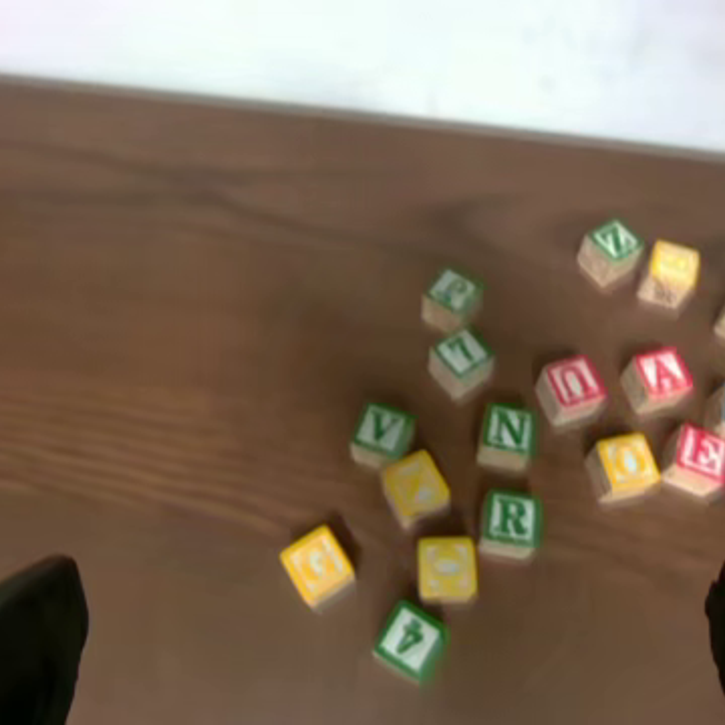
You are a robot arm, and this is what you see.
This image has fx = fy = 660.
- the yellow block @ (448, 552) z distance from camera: 35.6cm.
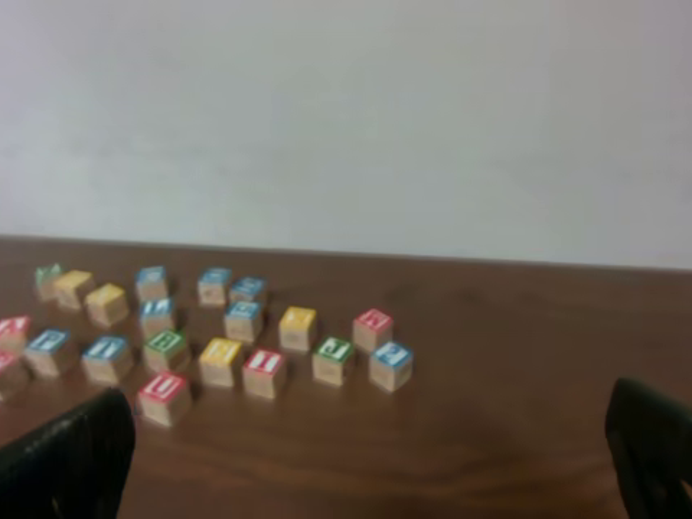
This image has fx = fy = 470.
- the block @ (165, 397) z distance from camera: 38.7cm.
